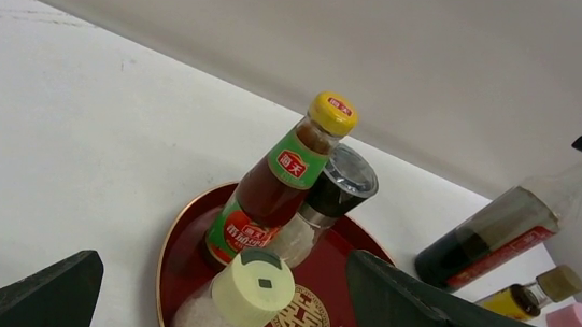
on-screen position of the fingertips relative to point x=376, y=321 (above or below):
above
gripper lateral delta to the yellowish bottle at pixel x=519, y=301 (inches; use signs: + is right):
11.2
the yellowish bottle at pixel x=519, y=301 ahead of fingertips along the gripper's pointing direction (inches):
4.4
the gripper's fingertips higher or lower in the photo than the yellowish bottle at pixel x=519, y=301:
higher
